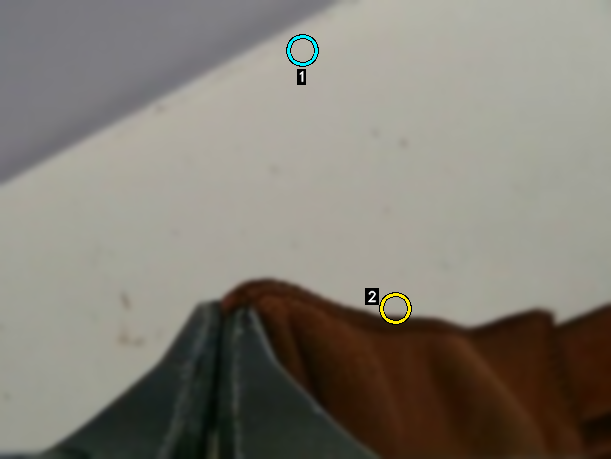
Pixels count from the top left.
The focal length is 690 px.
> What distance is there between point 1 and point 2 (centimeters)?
30.7 cm
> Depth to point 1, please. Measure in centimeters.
67.4 cm
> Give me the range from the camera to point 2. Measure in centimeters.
47.9 cm
